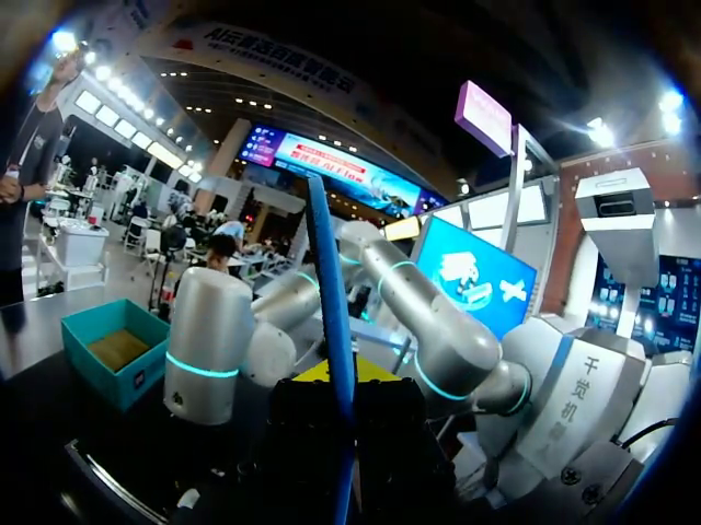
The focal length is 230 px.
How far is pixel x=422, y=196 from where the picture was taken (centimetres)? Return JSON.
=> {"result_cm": 649.8}
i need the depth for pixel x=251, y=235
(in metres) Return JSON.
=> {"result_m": 6.449}
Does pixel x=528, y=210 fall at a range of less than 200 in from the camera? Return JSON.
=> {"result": true}
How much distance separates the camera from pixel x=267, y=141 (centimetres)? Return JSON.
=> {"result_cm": 600.0}
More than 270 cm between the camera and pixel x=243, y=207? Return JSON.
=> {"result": true}
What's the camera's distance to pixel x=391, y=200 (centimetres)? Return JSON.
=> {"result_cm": 655.0}
